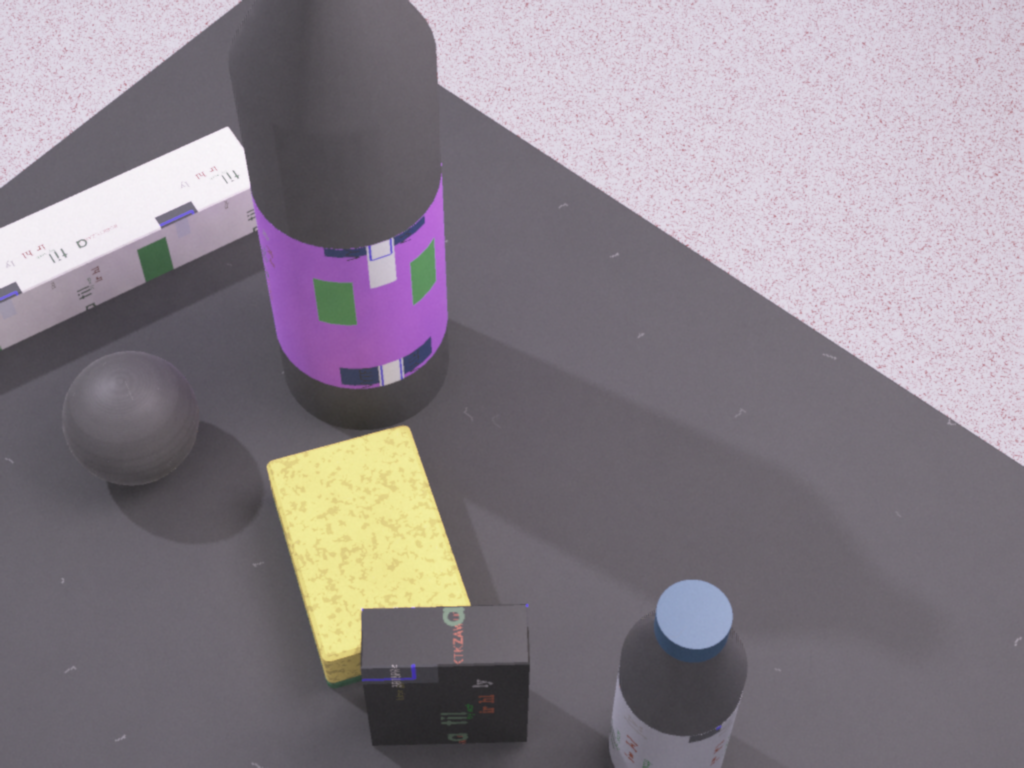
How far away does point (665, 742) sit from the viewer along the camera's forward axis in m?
0.755

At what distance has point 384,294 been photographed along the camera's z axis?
0.837 m

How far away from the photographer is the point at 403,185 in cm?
78.1

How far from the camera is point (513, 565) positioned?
2.921 feet

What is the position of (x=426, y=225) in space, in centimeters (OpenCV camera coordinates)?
(-3.9, -7.2, 82.1)

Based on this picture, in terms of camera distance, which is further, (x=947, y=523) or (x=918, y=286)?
(x=918, y=286)

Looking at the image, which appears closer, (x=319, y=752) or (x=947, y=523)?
(x=319, y=752)

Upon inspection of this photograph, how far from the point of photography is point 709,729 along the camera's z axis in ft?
2.448

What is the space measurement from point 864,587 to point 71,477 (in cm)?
40.2

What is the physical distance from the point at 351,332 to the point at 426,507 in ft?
0.301

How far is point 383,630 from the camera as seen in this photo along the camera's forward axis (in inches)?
30.43

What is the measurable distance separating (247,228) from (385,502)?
0.209 meters

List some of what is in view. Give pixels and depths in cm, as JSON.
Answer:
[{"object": "box", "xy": [446, 674], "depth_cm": 77.2}, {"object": "bottle", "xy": [678, 683], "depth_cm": 72.3}]

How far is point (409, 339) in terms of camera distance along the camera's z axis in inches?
34.56

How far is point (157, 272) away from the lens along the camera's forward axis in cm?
98.0

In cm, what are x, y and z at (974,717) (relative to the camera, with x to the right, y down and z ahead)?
(21.8, 15.7, 84.9)

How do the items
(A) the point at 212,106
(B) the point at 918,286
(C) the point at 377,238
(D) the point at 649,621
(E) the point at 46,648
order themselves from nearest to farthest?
1. (D) the point at 649,621
2. (C) the point at 377,238
3. (E) the point at 46,648
4. (A) the point at 212,106
5. (B) the point at 918,286

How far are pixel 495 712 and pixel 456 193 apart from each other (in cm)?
33.0
